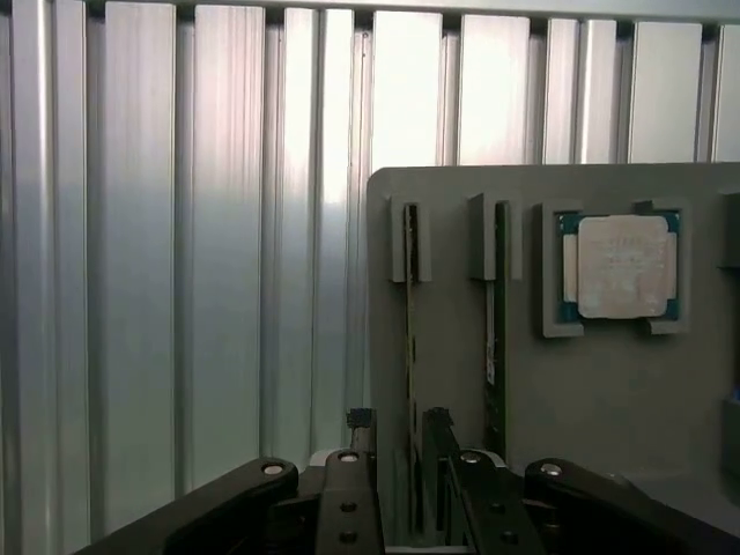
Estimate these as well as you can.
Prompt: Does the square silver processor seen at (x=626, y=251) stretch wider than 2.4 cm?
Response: yes

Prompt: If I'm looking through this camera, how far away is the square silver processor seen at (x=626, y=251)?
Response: Depth: 18.7 cm.

